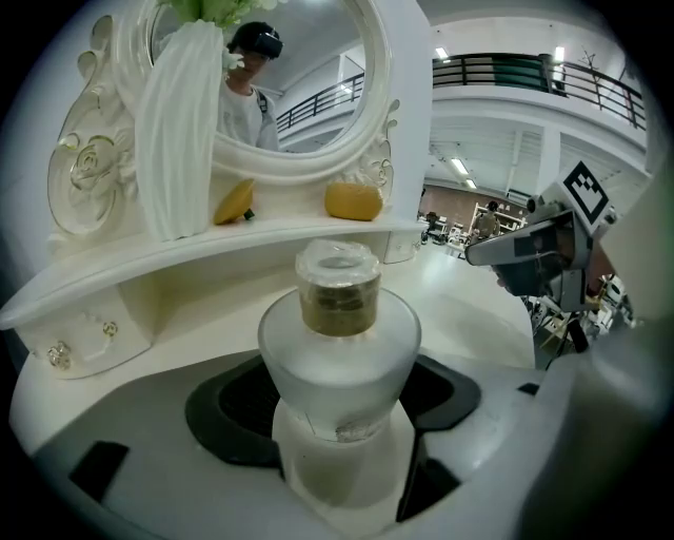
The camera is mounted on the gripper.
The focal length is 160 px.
- Next: the surface at (479,319) or the surface at (393,219), which is closer to the camera?
- The surface at (479,319)
- Looking at this photo, what's the depth of the surface at (195,303)? A rough figure will do.
- 155 mm
- How far apart are the surface at (316,159) and the surface at (479,319) in real space, point to point? A rough figure will do.
- 366 mm
